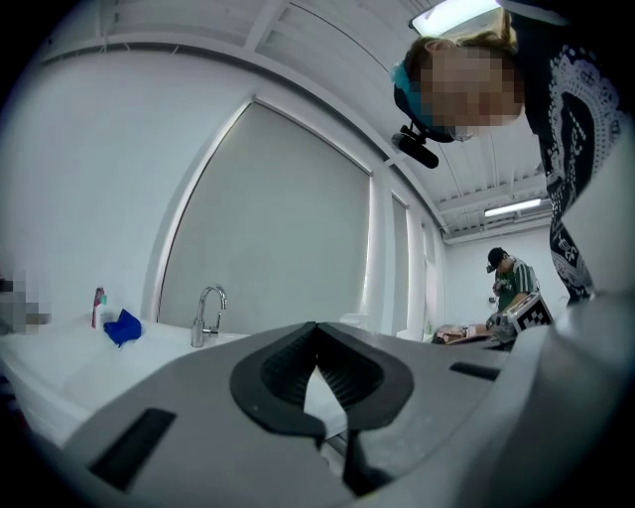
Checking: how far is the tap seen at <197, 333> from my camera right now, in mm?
439
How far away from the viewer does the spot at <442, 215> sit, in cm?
278.0
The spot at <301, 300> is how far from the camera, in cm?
101.8
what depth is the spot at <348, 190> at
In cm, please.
150.5
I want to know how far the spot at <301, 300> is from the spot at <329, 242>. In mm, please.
522
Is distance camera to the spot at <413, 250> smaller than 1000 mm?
No.
